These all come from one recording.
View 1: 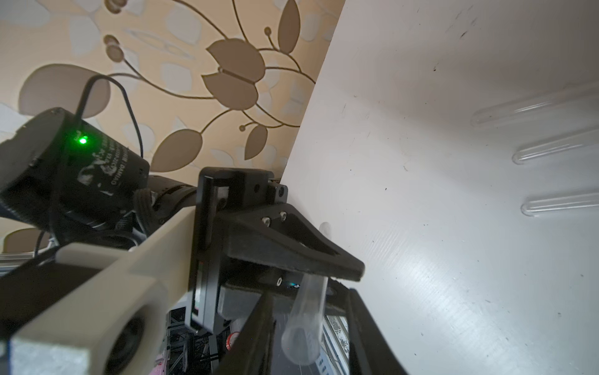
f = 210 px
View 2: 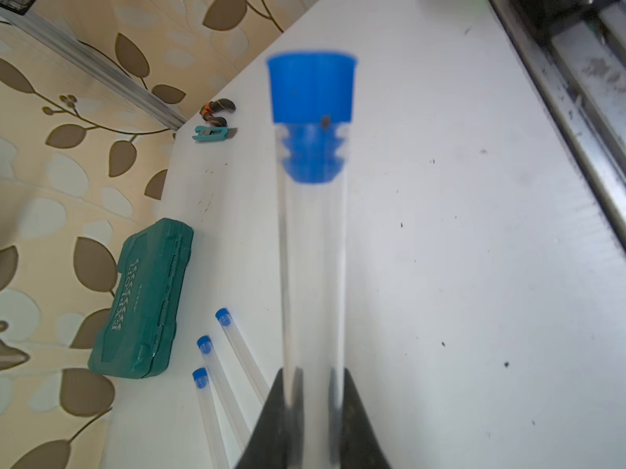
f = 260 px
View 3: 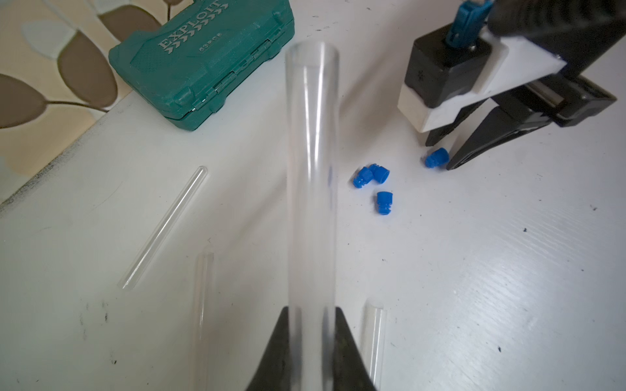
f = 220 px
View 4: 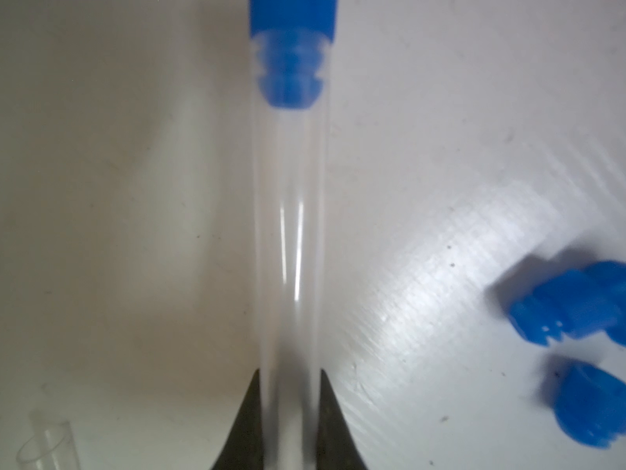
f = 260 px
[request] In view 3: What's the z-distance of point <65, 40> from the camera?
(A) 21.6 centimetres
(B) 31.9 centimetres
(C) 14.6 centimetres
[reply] (B) 31.9 centimetres
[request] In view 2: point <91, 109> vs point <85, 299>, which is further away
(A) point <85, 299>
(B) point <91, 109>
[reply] (B) point <91, 109>
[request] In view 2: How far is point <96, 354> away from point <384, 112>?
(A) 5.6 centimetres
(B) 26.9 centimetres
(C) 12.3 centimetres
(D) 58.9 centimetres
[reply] (D) 58.9 centimetres
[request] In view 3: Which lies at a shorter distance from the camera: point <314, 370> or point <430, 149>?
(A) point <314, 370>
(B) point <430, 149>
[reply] (A) point <314, 370>
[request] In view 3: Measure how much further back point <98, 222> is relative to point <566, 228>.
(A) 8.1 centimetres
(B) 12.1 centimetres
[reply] (A) 8.1 centimetres
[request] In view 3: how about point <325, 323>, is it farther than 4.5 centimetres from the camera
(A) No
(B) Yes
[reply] (B) Yes
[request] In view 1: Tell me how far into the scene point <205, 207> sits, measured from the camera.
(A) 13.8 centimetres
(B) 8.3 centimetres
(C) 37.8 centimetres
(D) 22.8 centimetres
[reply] (A) 13.8 centimetres
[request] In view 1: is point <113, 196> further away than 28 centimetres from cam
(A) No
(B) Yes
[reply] (A) No
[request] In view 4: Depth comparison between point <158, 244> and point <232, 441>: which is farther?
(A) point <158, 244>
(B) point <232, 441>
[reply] (A) point <158, 244>
